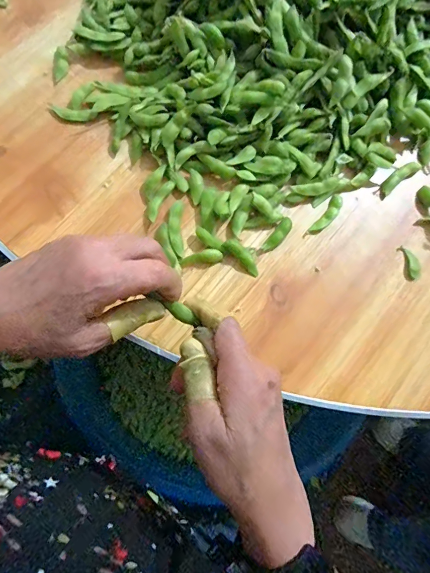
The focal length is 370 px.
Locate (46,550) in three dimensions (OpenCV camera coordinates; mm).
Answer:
(-98, 153, 206)

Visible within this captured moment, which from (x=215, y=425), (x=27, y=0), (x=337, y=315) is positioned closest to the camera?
(x=215, y=425)

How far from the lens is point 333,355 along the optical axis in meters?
0.33

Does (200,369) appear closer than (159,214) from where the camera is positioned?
Yes

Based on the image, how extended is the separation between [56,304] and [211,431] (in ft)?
0.38

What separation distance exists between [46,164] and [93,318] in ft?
0.68

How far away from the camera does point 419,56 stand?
0.37 meters

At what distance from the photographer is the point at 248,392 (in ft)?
0.71

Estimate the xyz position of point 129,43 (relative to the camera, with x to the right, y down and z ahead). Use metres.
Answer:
(-0.088, -0.246, 0.366)

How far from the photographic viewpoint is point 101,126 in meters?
0.36

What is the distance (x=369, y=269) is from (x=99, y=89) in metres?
0.32

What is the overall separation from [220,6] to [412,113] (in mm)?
214

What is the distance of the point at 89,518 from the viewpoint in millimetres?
232

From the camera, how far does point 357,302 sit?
1.121ft

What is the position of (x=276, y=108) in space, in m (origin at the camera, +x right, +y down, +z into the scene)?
(0.055, -0.164, 0.343)

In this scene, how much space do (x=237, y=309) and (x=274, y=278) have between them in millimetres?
46

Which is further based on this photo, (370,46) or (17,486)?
(370,46)

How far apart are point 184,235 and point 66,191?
0.12m

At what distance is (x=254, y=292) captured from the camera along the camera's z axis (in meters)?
0.34

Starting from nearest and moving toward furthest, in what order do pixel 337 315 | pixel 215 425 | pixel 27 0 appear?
pixel 215 425 < pixel 337 315 < pixel 27 0

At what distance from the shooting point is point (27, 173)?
0.34 metres

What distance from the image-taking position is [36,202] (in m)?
0.34
